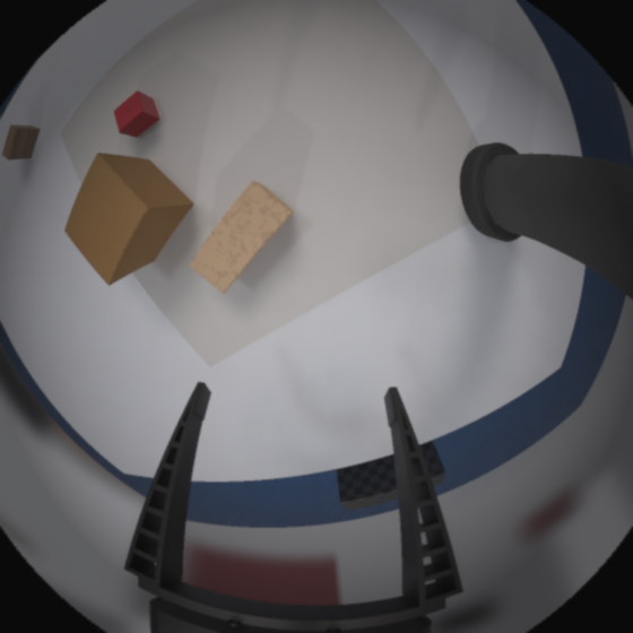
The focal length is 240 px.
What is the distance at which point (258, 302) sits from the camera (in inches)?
7.50

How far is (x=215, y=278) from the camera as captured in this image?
14.1 centimetres

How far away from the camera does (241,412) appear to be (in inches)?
9.97

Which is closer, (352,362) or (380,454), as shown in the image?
(352,362)

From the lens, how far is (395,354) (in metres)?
0.224

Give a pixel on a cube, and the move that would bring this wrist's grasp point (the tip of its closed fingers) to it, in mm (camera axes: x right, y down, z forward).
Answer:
(124,215), offset (-97, -95, -19)

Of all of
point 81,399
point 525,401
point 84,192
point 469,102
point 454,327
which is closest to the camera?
point 84,192

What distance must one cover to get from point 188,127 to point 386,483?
173.7 centimetres

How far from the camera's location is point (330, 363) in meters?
0.224

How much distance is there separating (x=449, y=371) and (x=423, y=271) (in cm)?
13.4

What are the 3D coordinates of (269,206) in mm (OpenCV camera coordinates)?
(-27, -63, 123)

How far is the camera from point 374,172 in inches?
5.80

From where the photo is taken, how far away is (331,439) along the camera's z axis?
0.936ft

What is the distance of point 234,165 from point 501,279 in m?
0.267

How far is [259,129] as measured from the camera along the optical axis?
0.421 feet

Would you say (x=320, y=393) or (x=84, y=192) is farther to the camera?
(x=320, y=393)

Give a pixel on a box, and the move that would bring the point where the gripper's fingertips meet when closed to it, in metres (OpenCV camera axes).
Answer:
(240,235), offset (-0.034, -0.086, 0.017)

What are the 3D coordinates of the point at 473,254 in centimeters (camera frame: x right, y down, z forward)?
(14.4, -5.7, 17.9)

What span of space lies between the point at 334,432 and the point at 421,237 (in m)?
0.246
